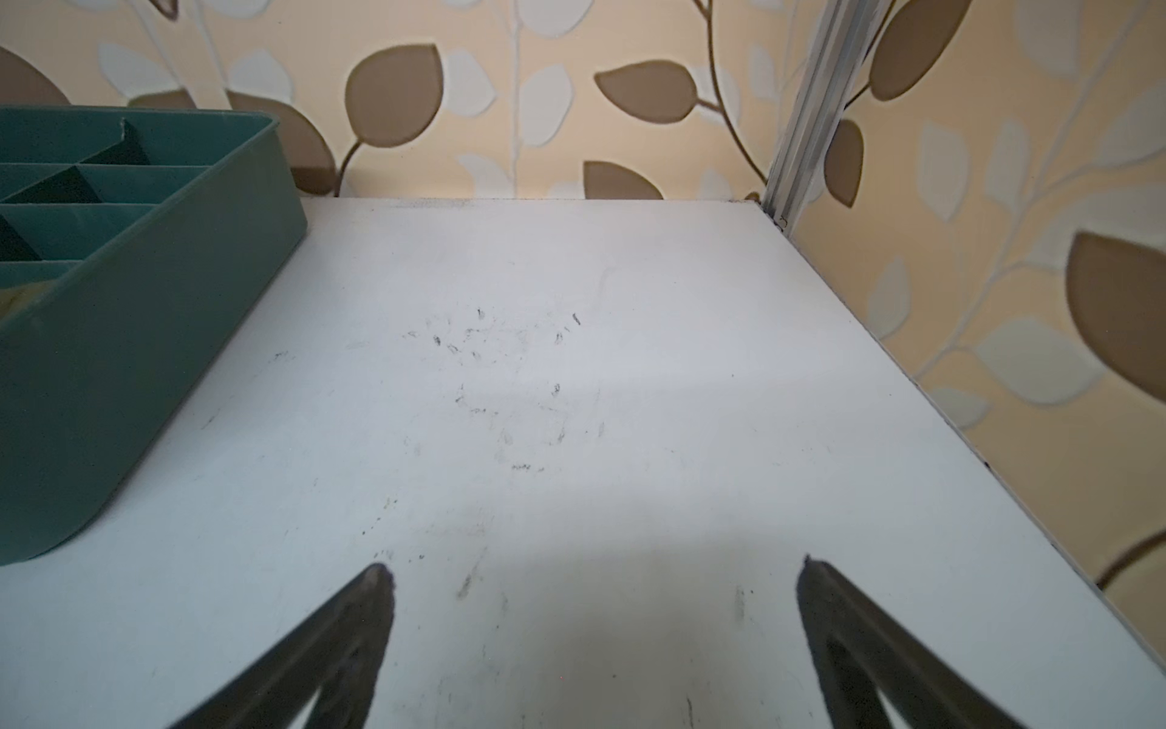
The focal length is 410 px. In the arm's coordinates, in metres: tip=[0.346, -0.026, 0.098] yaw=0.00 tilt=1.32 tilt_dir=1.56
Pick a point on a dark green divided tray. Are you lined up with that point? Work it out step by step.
Dark green divided tray: at (152, 214)
Spot straight below the gripper: (575, 690)
Gap right in the picture ≈ -0.220 m
Gap up in the picture ≈ 0.159 m
Picture right, in the arm's axes = (cos(yaw), sin(yaw)) = (cos(0.00), sin(0.00)) = (1.000, 0.000)
Picture up, in the arm's axes = (-sin(yaw), cos(yaw)) = (0.000, 1.000)
Move = gap right * picture right + gap up * picture up = -0.220 * (1.000, 0.000) + 0.159 * (0.000, 1.000) = (-0.220, 0.159) m
Target = tip + move = (0.346, -0.026) + (-0.220, 0.159) = (0.126, 0.133) m
Distance to move = sqrt((-0.220)^2 + 0.159^2) = 0.271 m
Lined up (within 0.02 m)? 0.271 >= 0.02, so no
